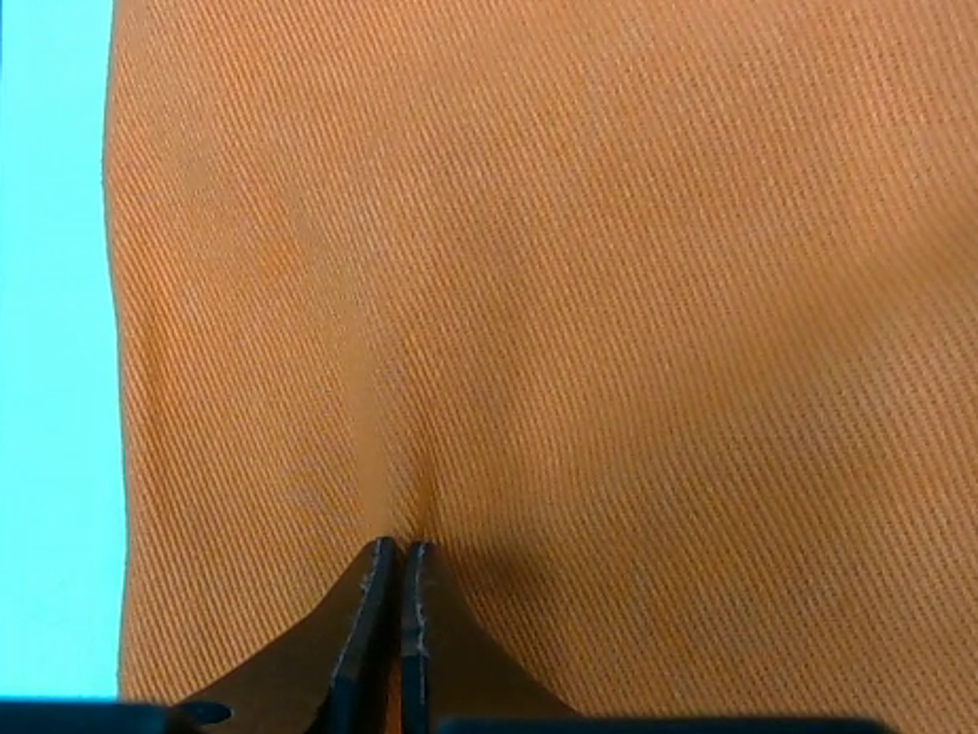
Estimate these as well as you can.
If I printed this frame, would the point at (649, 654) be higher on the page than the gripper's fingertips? no
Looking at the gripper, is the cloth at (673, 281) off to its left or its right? right
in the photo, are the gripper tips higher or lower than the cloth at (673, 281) lower
